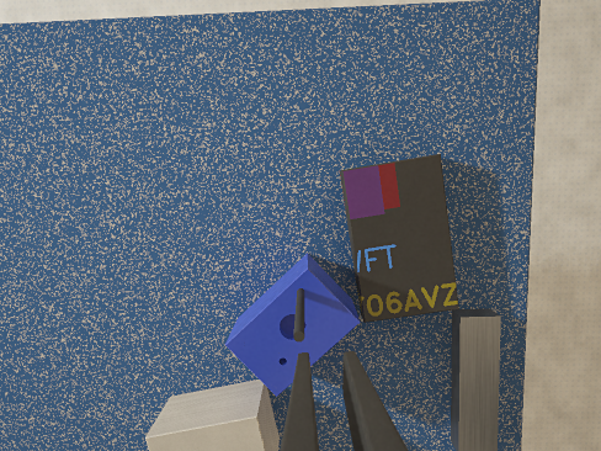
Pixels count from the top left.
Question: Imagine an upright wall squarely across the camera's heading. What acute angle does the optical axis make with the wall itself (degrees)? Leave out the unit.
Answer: 6

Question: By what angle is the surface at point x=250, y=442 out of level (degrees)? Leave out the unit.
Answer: 0

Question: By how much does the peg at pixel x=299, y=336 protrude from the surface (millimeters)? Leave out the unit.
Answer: 69

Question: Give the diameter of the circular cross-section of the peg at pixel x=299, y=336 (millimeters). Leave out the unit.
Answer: 4

